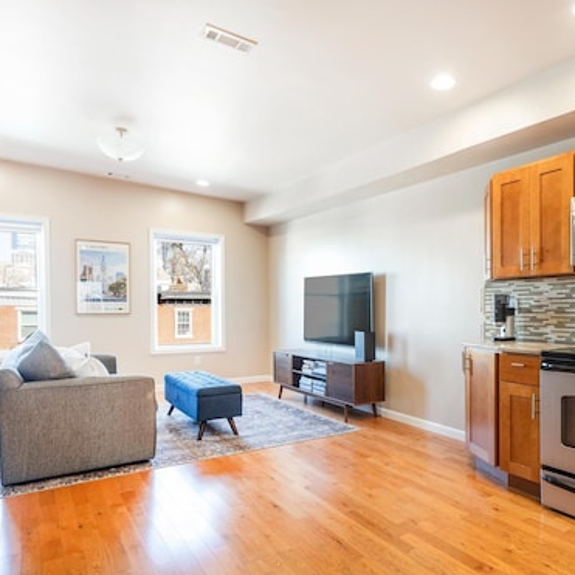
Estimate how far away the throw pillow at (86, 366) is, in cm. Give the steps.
Opposite edges: (67, 359), (110, 375)
Physical size ≈ 34.2 cm
Size in the image = √((110 - 67)² + (375 - 359)²) = 46 px
Focal length ≈ 460 px
Depth = focal length · physical size / size in the image = 460 · 34.2 / 46 = 342.0 cm
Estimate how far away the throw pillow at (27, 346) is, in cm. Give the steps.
Opposite edges: (0, 367), (46, 333)
Physical size ≈ 43.5 cm
Size in the image = √((46 - 0)² + (367 - 333)²) = 57 px
Depth = focal length · physical size / size in the image = 460 · 43.5 / 57 = 351.1 cm
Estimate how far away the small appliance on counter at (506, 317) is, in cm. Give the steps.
Opposite edges: (505, 293), (505, 340)
Physical size ≈ 38.8 cm
Size in the image = 340 - 293 = 47 px
Depth = focal length · physical size / size in the image = 460 · 38.8 / 47 = 379.7 cm
